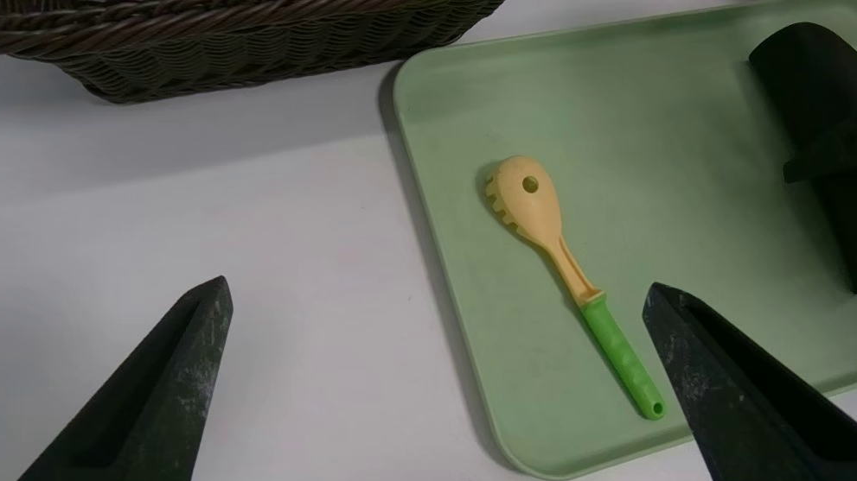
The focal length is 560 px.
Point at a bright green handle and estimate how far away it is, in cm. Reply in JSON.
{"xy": [606, 331], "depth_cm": 31.7}
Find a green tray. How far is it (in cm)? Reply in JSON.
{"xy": [622, 100], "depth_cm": 36.8}
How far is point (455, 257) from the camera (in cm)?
32.7
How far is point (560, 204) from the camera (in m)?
0.344
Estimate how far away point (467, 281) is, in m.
0.324
